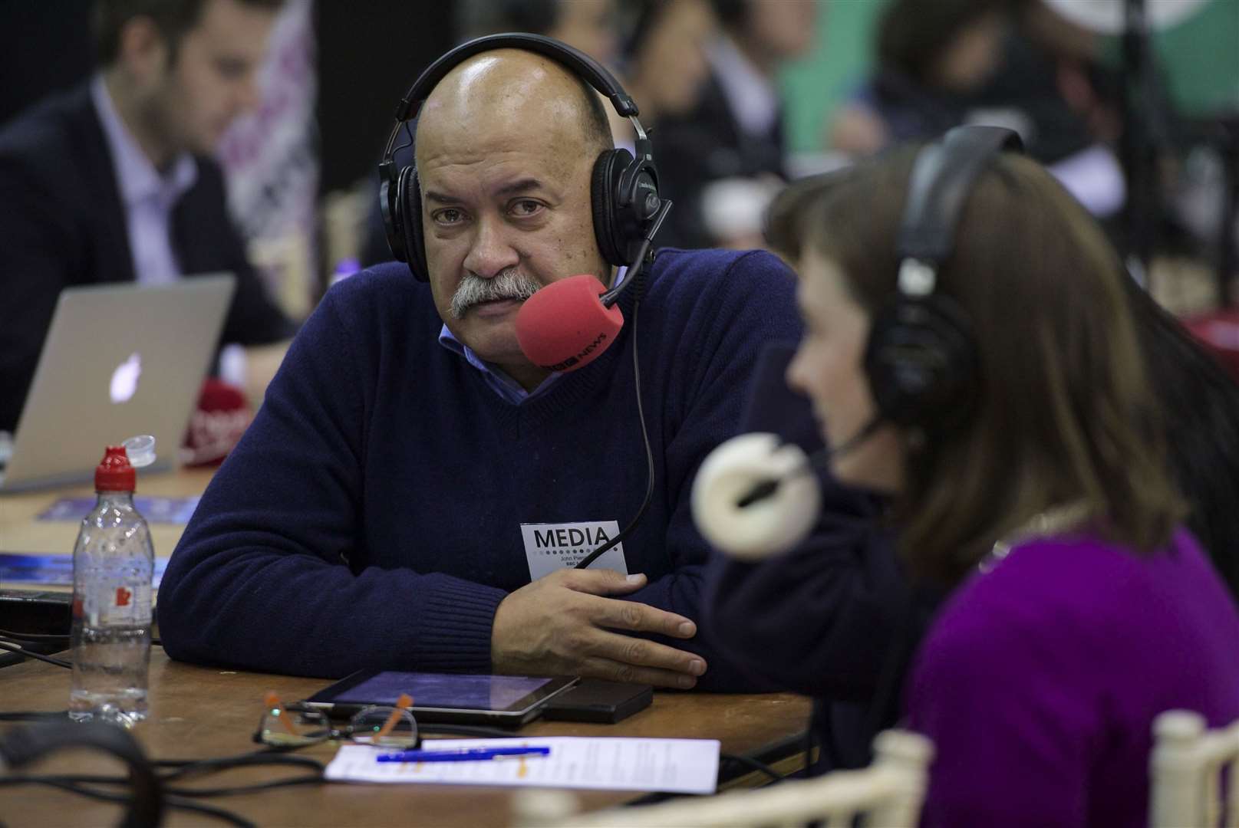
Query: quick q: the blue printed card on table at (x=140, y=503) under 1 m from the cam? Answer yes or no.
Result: no
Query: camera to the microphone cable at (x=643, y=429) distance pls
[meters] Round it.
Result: around 2.0 m
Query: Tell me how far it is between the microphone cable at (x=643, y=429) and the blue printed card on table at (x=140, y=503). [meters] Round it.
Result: around 0.8 m
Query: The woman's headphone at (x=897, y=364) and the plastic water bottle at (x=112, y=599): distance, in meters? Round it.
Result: around 0.7 m
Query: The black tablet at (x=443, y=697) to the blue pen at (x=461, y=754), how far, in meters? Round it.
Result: around 0.1 m
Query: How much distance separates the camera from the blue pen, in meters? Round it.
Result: around 1.7 m
